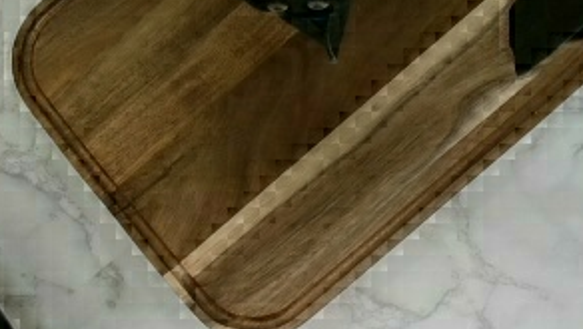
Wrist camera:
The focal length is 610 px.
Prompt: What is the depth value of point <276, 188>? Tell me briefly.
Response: 0.434 meters.

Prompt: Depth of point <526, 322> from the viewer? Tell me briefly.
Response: Roughly 0.417 meters.

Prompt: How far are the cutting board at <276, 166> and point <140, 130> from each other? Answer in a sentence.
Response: It comes to 0.104 meters.

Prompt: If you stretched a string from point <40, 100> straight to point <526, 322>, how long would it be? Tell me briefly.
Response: Straight line: 0.384 meters.

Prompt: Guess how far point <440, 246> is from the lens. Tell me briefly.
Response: 0.430 meters.

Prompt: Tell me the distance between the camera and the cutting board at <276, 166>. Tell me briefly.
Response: 0.436 meters, roughly.

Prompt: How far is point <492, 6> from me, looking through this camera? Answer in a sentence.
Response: The camera is 0.432 meters from point <492, 6>.

